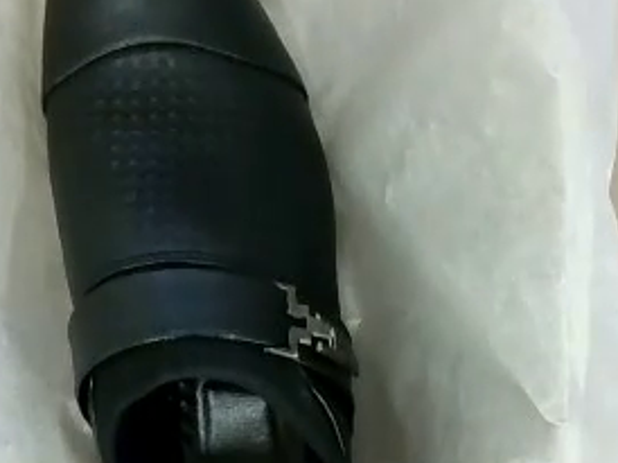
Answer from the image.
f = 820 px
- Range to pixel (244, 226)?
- 9.0 in
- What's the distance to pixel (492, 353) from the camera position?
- 7.9 in
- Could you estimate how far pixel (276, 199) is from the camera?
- 9.4 in
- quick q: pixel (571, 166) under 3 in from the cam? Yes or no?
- no
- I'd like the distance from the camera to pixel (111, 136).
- 9.2 in
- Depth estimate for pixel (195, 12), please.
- 9.5 in
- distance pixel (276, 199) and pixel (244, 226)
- 0.6 in
